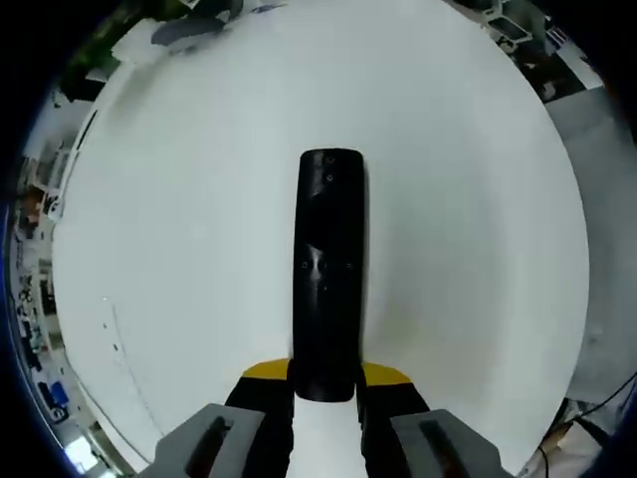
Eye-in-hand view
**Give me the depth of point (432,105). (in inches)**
approx. 4.7 inches

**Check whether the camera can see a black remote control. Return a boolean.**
true

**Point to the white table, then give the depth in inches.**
(468,229), 4.6 inches

